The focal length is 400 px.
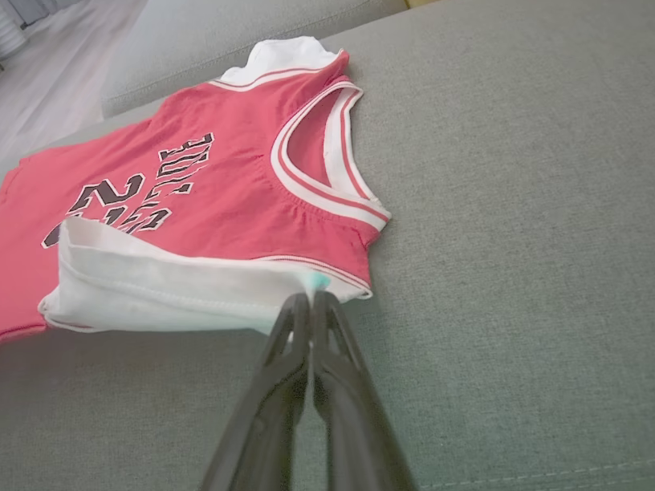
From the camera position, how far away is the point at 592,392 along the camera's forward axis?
0.187 m

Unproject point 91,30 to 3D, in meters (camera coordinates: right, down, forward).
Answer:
(-1.531, -1.399, 2.534)

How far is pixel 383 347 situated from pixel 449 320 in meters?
0.040

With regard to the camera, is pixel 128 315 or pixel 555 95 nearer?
pixel 128 315

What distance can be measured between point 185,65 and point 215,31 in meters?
0.075

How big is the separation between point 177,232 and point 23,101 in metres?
2.401

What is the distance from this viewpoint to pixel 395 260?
9.74 inches

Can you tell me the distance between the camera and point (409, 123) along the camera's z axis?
1.030 ft

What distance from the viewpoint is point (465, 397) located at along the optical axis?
0.201 metres

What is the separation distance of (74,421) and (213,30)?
0.640m

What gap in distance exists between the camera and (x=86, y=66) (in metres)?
2.050

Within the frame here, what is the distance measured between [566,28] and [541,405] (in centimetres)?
31.8

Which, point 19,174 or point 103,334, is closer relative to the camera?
point 103,334

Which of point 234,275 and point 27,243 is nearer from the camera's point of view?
point 234,275

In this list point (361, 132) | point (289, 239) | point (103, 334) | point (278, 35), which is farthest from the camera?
point (278, 35)

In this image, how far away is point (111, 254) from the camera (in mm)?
149

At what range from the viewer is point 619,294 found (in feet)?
0.673

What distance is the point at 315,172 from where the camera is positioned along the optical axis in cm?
29.8

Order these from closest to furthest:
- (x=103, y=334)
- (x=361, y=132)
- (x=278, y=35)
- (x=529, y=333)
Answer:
1. (x=529, y=333)
2. (x=103, y=334)
3. (x=361, y=132)
4. (x=278, y=35)

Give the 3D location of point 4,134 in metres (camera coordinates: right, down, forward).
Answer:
(-1.518, -0.526, 1.780)

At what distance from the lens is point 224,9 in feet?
2.294

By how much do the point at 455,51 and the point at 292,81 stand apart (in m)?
0.147

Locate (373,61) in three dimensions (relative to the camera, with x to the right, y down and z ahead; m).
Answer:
(0.043, -0.175, 0.391)
